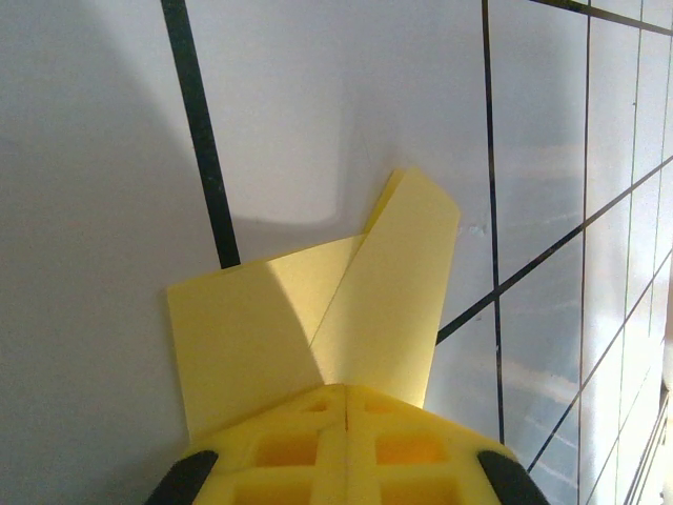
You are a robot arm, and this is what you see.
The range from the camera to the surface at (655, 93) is 11.8 inches.
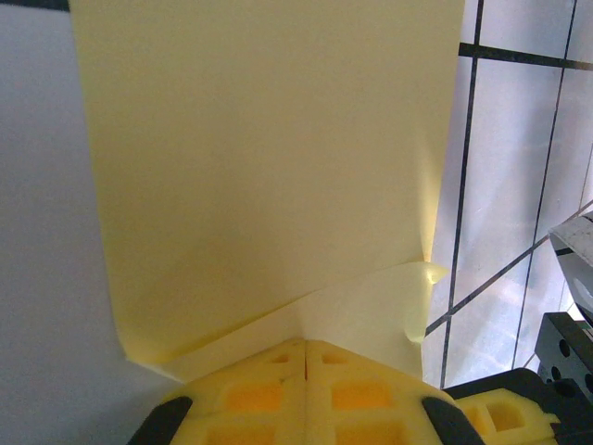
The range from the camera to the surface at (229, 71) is 2.6 inches.
